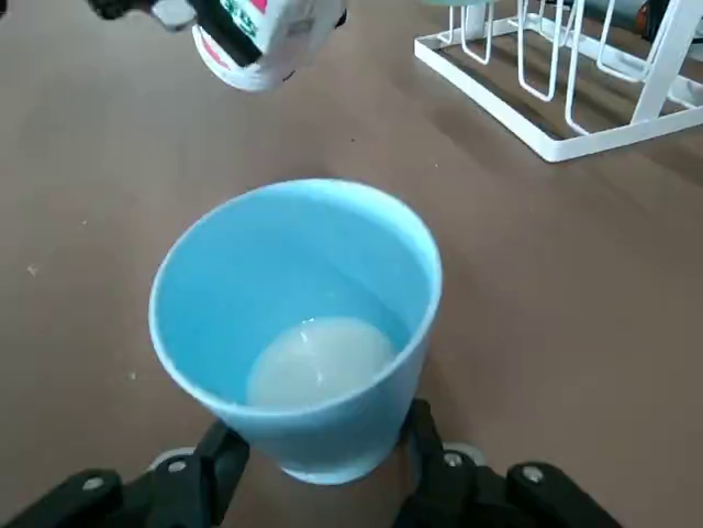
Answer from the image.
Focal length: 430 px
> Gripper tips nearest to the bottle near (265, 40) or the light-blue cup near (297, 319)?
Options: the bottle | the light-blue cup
the light-blue cup
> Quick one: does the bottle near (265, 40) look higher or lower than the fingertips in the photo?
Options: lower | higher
higher
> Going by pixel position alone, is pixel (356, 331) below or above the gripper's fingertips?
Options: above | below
above
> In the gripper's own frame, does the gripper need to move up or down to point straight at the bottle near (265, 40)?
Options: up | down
up
